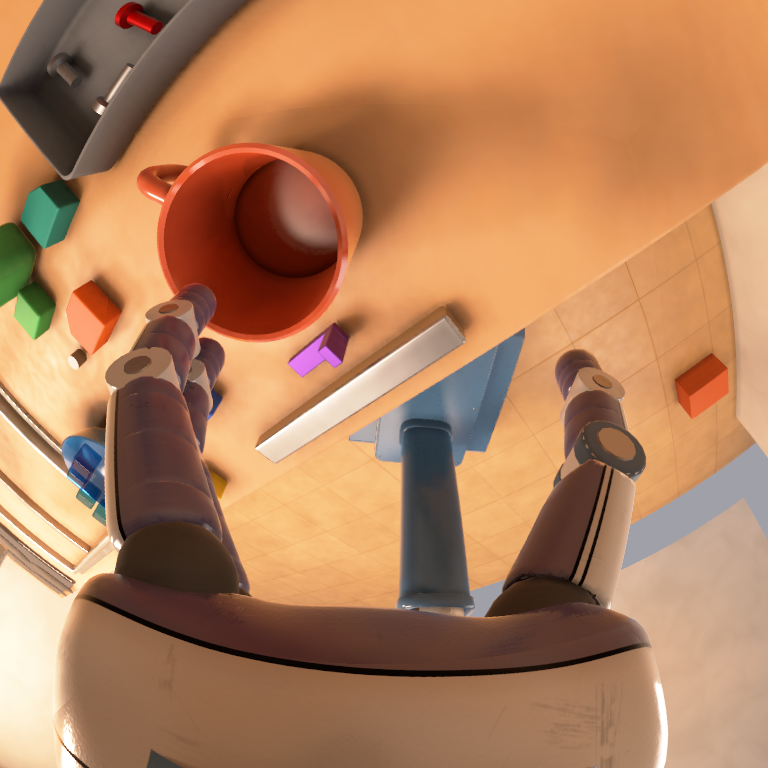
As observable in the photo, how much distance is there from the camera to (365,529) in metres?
2.02

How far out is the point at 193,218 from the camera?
0.488 feet

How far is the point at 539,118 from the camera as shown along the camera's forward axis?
0.16 meters

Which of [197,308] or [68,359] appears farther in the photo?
[68,359]

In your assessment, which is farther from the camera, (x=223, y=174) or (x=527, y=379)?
(x=527, y=379)

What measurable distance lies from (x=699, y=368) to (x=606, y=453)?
1.84m

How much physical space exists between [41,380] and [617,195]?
0.59 metres

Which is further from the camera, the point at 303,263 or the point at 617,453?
the point at 303,263

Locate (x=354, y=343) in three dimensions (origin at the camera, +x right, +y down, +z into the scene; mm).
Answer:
(-21, -29, 252)

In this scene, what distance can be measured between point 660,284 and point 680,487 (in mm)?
1637

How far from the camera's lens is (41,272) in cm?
21.4

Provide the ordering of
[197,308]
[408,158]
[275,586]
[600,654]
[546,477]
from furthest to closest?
1. [275,586]
2. [546,477]
3. [408,158]
4. [197,308]
5. [600,654]

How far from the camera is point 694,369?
124.4 cm

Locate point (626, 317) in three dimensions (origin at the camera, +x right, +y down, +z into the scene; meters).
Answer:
(0.954, -0.262, 1.165)

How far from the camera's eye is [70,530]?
0.55 m

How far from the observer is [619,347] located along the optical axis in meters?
1.24

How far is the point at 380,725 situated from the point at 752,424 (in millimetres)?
2419

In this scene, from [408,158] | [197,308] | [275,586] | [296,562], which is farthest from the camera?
[275,586]

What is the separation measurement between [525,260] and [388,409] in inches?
6.05

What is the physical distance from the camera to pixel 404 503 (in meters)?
0.89

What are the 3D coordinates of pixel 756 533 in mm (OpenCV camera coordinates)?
(3231, 1297, 1668)

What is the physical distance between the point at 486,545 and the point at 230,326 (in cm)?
235.4

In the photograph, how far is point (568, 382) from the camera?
0.375 feet
